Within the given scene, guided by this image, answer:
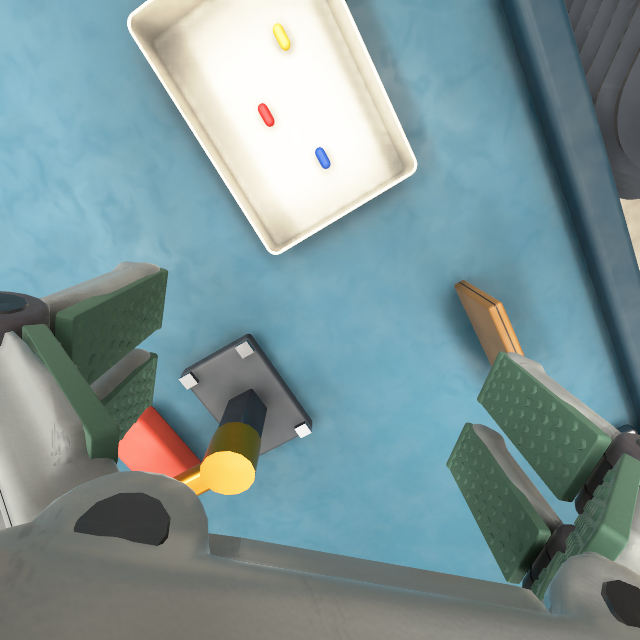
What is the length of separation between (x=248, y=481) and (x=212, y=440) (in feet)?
0.175

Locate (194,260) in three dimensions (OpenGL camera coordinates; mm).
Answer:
(-139, 66, -403)

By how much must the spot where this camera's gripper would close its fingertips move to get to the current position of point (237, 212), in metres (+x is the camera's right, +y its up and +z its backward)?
(-0.089, 0.135, -0.258)

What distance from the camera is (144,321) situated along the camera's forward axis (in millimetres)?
104

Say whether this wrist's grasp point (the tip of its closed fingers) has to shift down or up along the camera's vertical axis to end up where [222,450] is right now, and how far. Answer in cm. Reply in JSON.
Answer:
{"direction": "down", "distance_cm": 10.0}

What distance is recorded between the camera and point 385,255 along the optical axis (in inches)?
15.93

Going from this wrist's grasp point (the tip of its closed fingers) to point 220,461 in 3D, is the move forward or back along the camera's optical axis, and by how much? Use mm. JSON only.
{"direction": "forward", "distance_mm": 207}

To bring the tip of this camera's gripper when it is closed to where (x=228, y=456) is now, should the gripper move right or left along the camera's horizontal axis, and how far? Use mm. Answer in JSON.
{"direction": "left", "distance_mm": 85}

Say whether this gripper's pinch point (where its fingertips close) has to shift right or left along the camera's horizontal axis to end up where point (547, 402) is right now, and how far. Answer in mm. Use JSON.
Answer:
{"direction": "right", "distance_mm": 61}

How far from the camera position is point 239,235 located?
0.394 meters

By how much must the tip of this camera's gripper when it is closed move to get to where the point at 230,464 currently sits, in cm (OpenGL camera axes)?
(-8.4, -11.4, -20.8)

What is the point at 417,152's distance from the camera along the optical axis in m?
0.369

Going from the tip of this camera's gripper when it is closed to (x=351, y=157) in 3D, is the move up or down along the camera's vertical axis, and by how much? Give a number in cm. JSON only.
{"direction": "up", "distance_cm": 18.5}

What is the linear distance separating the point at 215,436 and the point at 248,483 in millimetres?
56

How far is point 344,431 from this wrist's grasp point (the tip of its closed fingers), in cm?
38.0

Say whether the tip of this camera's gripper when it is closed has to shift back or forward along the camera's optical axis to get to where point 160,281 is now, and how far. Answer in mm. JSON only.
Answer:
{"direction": "back", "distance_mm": 18}

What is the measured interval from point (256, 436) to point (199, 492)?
7.3 centimetres

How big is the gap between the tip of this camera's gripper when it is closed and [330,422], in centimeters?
37.0

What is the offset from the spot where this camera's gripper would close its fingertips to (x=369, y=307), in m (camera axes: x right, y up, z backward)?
(0.057, 0.035, -0.298)

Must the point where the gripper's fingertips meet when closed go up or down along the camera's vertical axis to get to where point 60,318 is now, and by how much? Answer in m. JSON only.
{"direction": "up", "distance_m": 0.020}
